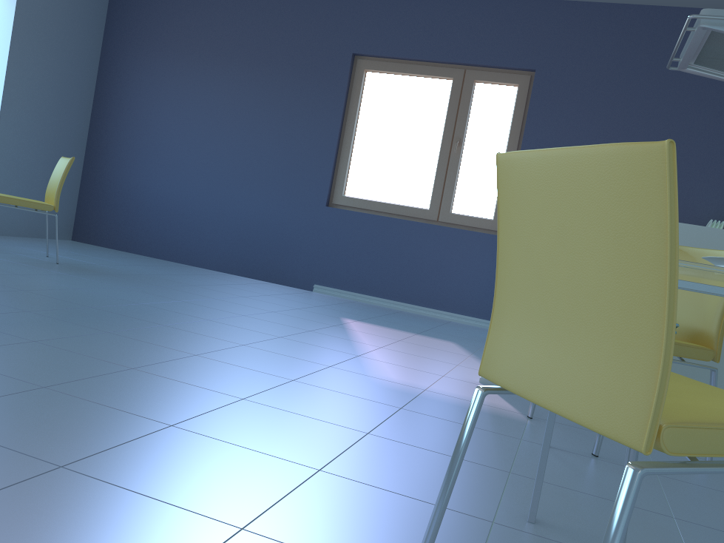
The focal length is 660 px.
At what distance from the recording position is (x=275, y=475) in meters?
1.38

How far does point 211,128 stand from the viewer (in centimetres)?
574

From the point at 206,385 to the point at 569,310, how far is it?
1.36 meters

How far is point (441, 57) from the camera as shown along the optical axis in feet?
16.8

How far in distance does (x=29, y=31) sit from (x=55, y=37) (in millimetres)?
265

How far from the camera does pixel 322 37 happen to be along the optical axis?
17.8ft

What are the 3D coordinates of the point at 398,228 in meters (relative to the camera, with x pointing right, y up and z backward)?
(0.29, 0.34, -5.21)

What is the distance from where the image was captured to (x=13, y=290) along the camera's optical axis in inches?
119

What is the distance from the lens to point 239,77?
566 cm

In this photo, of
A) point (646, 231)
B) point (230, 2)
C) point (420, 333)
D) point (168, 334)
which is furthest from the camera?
point (230, 2)

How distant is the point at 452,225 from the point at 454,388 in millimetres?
2708

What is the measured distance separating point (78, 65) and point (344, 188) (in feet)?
8.86

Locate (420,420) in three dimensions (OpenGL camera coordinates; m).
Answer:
(0.18, -0.46, -2.02)

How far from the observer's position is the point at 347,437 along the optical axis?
173 centimetres

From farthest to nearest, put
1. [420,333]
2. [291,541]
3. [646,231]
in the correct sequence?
[420,333]
[291,541]
[646,231]

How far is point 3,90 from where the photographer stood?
522cm

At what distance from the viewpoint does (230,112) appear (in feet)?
18.7

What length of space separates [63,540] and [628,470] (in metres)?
0.81

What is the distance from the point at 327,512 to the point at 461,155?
4.18 metres

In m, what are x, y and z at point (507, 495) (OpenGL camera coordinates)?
(0.34, -0.52, -1.51)

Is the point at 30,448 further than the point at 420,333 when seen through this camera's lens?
No

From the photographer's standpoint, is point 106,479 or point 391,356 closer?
point 106,479

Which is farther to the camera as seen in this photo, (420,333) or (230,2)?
(230,2)
